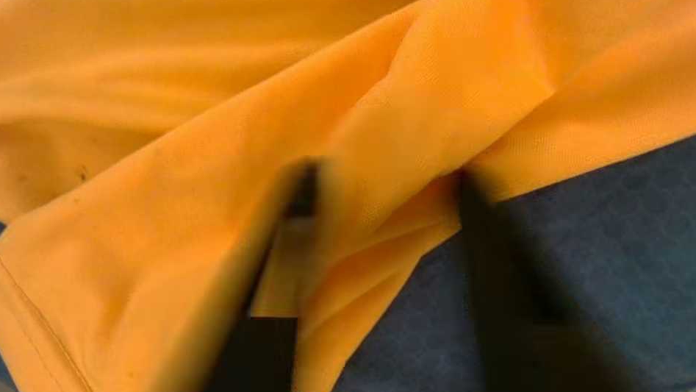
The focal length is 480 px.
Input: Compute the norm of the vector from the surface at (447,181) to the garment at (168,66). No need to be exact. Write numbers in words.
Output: nine centimetres
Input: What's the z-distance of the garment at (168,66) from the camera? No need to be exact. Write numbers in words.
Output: fourteen centimetres
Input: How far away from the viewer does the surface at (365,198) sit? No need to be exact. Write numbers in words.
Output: thirteen centimetres
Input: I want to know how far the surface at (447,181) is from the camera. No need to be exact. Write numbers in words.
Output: thirteen centimetres
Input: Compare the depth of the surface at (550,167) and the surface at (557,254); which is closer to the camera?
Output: the surface at (550,167)
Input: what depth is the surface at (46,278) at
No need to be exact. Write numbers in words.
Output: fifteen centimetres
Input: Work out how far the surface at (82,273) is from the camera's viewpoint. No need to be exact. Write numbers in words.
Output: fifteen centimetres
